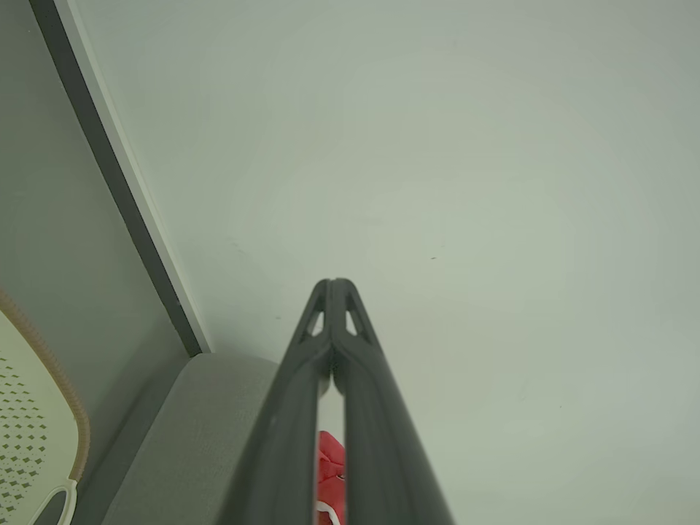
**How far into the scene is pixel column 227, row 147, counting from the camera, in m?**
0.578 m

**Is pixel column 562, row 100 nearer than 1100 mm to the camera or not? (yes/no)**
yes

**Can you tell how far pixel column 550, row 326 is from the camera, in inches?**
27.8 in

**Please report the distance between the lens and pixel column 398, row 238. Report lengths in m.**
0.659 m

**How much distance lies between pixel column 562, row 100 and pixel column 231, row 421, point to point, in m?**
0.744 m

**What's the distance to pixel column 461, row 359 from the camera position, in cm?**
76.2 cm

